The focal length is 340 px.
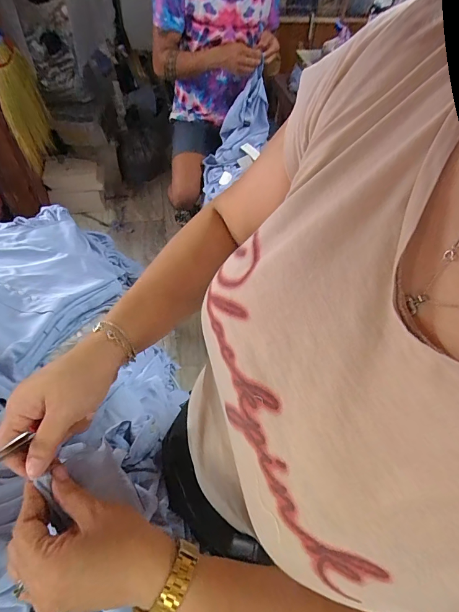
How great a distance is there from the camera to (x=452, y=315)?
16.5cm

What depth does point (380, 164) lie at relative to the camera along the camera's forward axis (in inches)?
7.71

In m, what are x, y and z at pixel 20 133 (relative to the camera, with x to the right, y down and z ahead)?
(-0.985, -0.809, 1.631)

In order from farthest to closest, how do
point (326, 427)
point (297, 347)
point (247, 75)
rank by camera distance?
point (247, 75)
point (297, 347)
point (326, 427)

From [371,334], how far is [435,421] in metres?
0.052

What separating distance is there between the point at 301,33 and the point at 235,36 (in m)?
0.997

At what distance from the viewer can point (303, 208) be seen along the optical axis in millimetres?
229

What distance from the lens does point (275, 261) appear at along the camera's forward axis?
23.1 centimetres

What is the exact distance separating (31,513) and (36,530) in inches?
0.58

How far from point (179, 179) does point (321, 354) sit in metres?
1.339

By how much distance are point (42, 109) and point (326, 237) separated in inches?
77.45

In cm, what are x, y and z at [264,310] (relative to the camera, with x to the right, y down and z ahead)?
(2.3, 0.3, 23.0)

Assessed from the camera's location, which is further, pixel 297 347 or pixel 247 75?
pixel 247 75

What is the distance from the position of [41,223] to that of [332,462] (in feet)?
3.359

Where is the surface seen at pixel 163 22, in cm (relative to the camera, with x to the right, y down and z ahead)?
(-22.1, -95.0, 118.4)

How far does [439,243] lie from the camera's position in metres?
0.174

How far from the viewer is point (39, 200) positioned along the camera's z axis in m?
1.843

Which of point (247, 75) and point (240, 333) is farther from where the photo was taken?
point (247, 75)

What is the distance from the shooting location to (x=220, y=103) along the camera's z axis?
1.401 meters

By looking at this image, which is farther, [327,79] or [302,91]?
[302,91]

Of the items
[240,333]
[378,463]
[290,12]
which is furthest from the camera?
[290,12]

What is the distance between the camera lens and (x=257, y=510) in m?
0.213

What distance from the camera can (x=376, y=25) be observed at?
0.685ft
